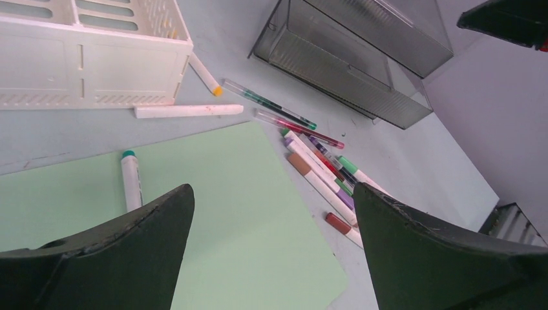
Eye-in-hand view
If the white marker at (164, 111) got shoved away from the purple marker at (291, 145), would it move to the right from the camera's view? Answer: no
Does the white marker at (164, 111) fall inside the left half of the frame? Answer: yes
